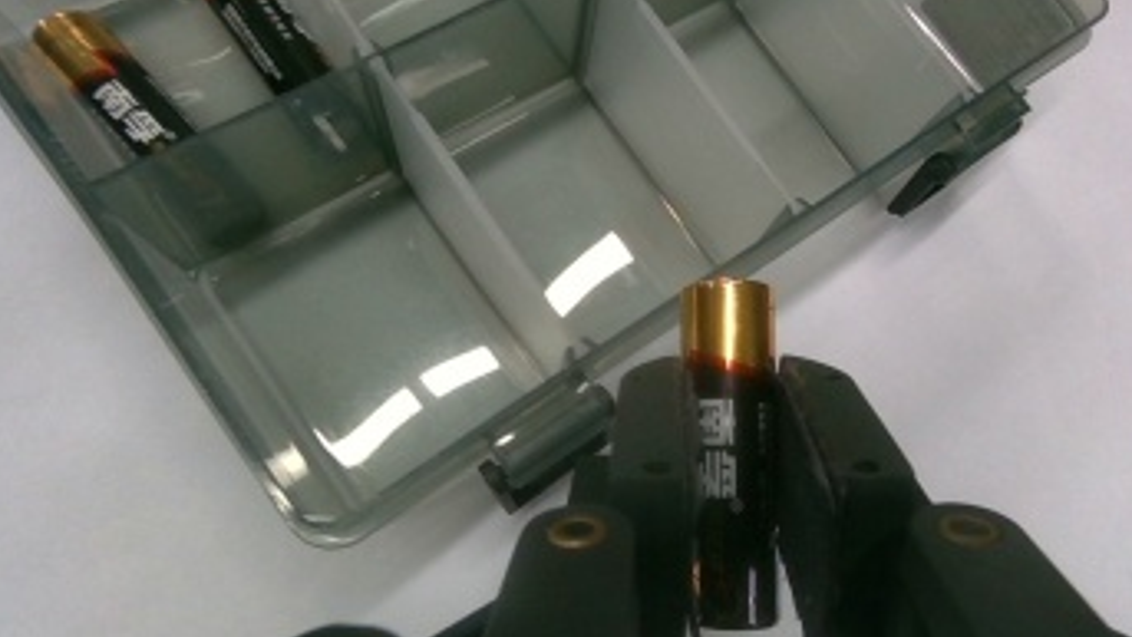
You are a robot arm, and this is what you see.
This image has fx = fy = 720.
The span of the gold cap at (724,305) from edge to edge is 1.2 centimeters.
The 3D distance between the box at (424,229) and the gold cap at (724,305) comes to 9.1 centimeters.
